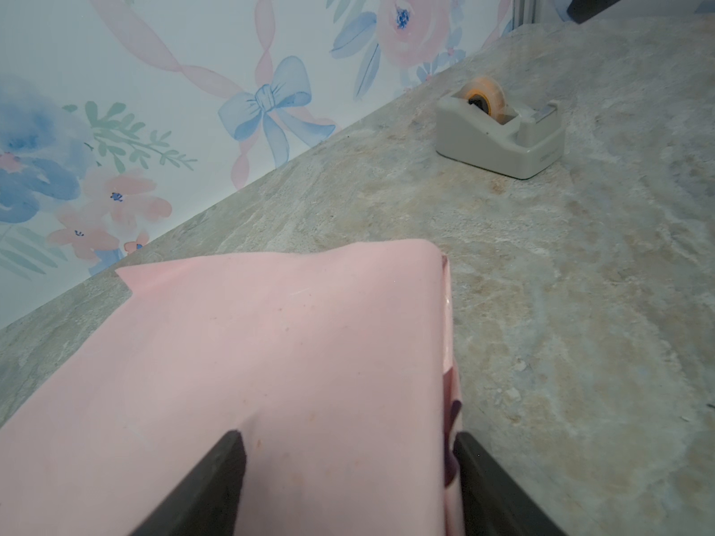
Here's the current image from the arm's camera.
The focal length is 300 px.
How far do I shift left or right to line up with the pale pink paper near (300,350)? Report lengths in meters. Close to 0.019 meters to the left.
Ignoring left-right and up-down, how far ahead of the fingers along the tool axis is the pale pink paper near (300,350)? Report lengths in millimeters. About 33 millimeters along the axis.
